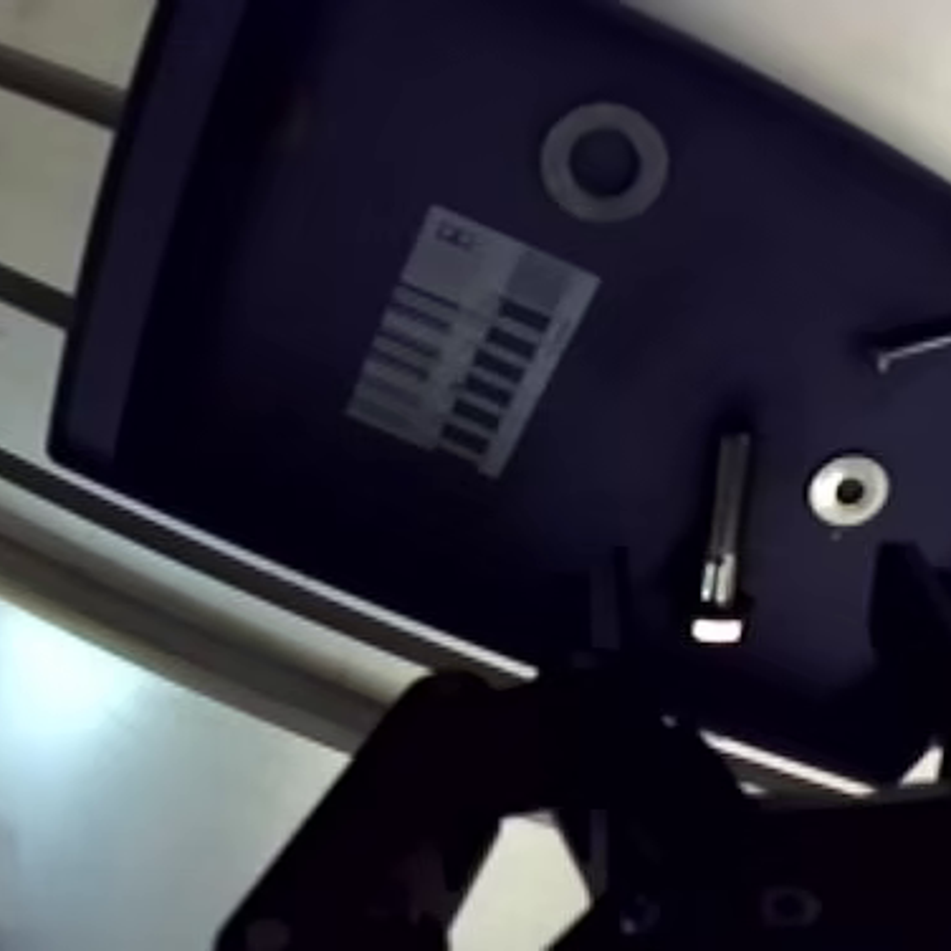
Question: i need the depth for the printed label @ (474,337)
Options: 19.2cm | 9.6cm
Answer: 19.2cm

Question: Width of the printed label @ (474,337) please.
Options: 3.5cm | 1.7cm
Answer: 3.5cm

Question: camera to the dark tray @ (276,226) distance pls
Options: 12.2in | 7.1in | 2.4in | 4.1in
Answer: 7.1in

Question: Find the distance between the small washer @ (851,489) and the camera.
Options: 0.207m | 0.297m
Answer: 0.207m

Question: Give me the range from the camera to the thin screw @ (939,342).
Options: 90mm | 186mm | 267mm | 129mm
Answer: 186mm

